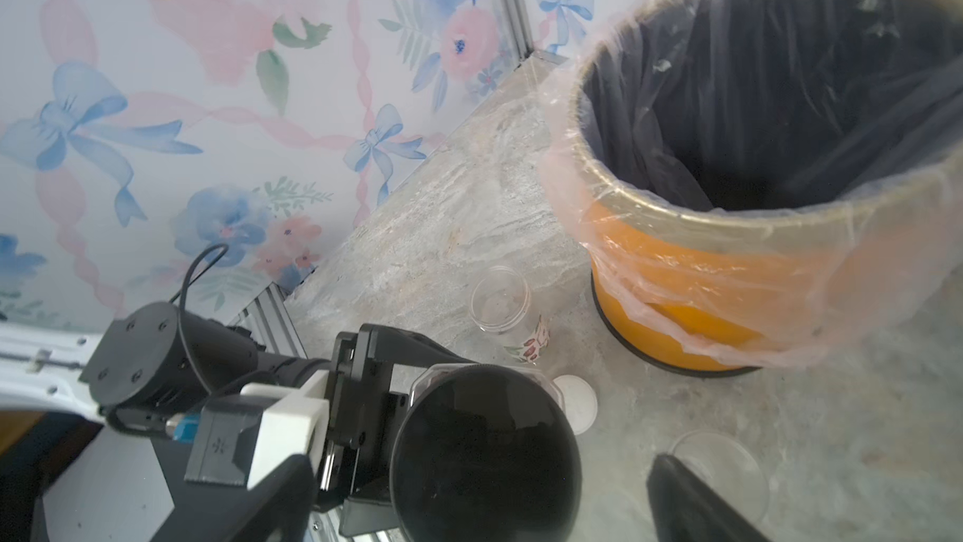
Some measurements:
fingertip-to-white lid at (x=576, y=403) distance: 363 mm
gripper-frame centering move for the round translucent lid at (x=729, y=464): Right: 245 mm, then down: 235 mm
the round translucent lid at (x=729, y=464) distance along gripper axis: 178 mm
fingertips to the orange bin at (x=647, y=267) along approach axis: 154 mm
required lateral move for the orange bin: Right
